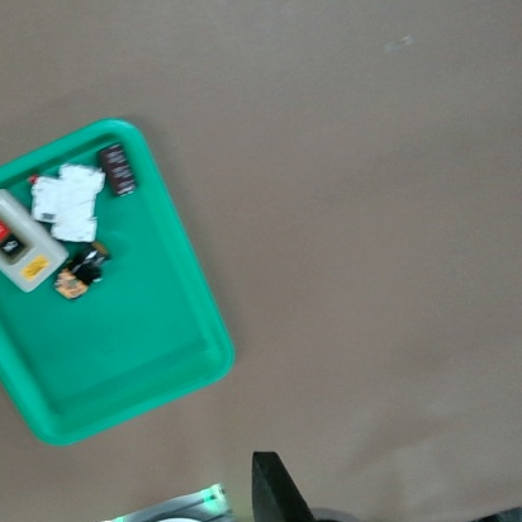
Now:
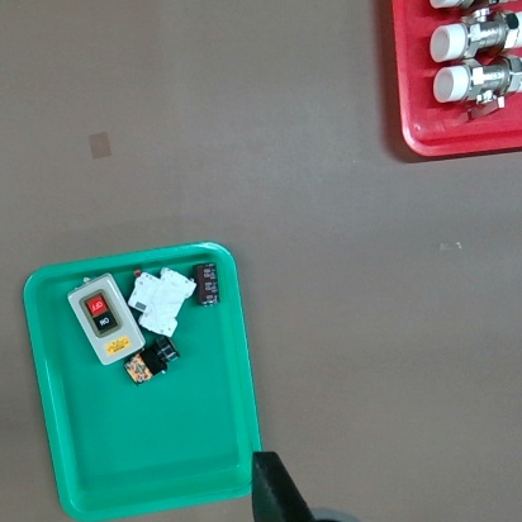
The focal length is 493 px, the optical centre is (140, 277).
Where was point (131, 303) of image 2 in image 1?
[36, 216]
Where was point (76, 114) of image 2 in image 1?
out of view
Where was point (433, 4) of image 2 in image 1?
out of view
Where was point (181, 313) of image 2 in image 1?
[99, 211]
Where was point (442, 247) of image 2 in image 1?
[388, 48]
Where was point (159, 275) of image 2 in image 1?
[57, 176]
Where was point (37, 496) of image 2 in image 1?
[12, 432]
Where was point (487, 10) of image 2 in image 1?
out of view
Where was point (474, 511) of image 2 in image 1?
[460, 328]
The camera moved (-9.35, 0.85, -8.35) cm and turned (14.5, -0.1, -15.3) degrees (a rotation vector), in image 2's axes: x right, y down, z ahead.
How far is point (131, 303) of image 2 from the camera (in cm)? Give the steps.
Same point in image 1: (36, 216)
Lens distortion: small
Without the rotation = (36, 216) rotated by (-14.5, 0.1, 15.3) degrees = (41, 315)
Parallax in x = 41 - 131 = -90 px
Pixels from centre = 41 - 140 = -99 px
Depth = (focal length · move right - pixels from centre · move ahead) / parallax = (493 · (-9.35) - (-99) · (-8.35)) / (-90) = (-4609.55 - 826.65) / (-90) = -5436.2 / (-90) = 60.4 cm
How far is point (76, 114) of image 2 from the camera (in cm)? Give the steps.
Same point in image 1: out of view, so can't triangulate
Depth ≈ 61.3 cm
